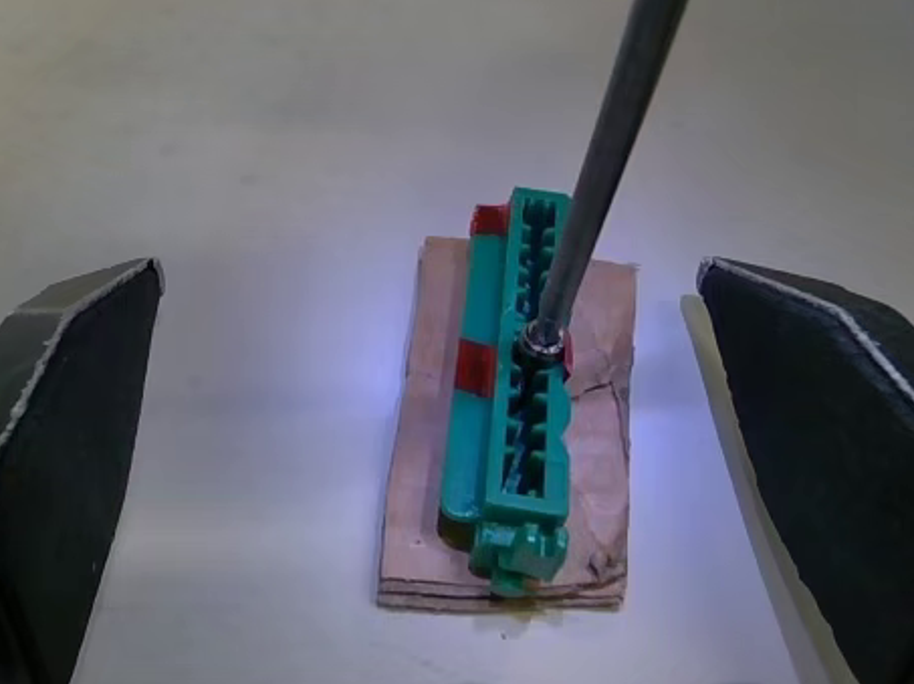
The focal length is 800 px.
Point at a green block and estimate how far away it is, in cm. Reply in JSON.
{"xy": [505, 479], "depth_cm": 7.8}
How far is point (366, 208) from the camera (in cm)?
12.3
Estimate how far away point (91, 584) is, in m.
0.08
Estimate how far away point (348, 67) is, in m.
0.15
